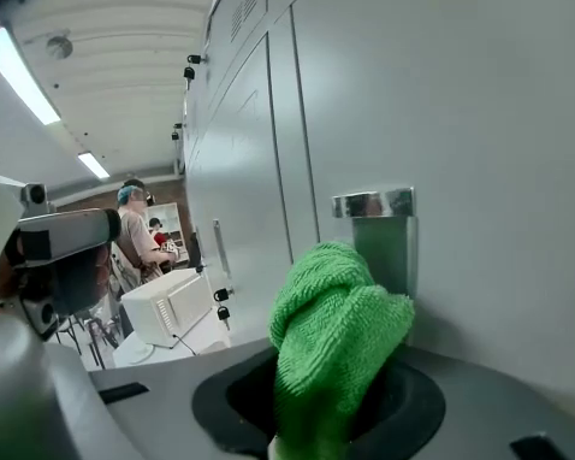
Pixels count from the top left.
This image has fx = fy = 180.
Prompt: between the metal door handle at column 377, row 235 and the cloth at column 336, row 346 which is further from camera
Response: metal door handle

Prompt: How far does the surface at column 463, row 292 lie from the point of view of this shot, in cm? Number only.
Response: 5

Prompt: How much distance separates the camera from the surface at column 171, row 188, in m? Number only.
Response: 4.13

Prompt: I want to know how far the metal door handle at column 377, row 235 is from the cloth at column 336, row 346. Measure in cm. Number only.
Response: 5

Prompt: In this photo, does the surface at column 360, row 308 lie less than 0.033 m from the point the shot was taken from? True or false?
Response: False

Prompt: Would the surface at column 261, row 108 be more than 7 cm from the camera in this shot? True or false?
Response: True

